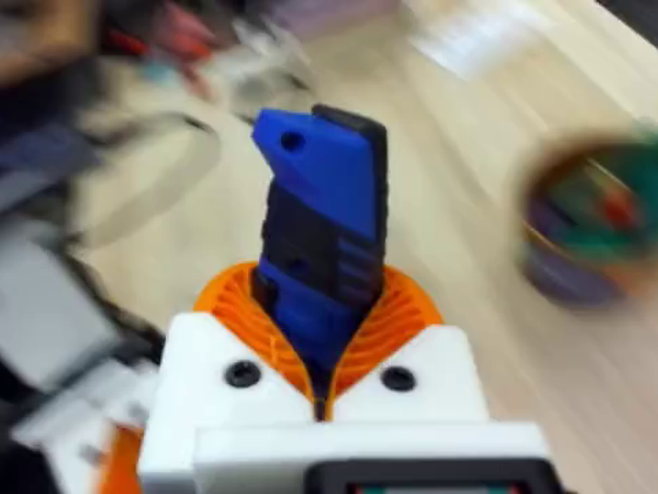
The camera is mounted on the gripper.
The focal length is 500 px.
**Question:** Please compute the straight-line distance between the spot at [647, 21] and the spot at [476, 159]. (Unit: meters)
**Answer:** 1.941

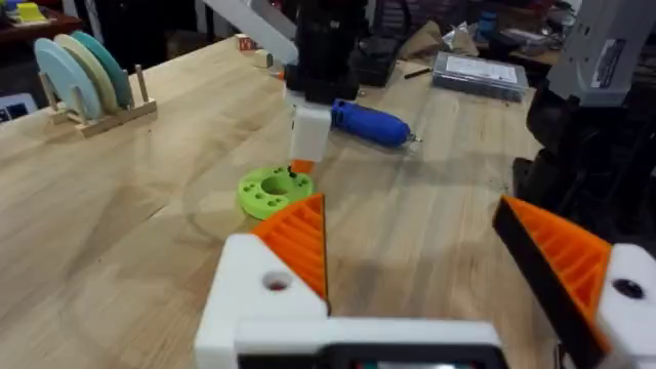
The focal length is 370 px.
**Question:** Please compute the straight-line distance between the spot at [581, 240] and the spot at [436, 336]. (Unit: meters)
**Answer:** 0.108

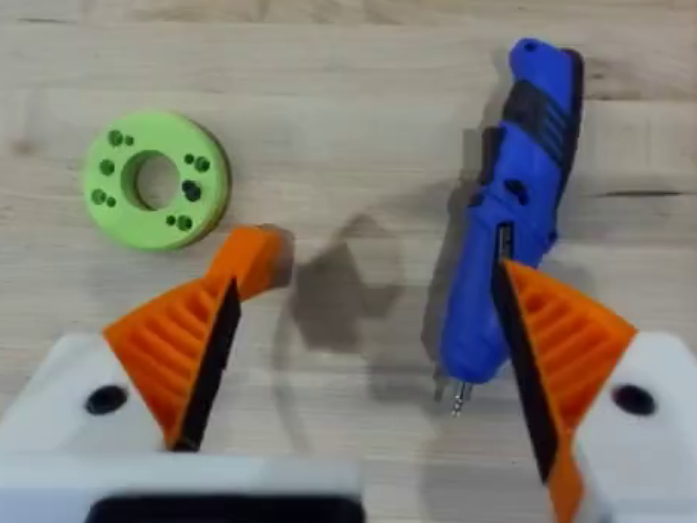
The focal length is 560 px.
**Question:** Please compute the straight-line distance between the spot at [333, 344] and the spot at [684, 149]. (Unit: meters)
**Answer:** 0.257

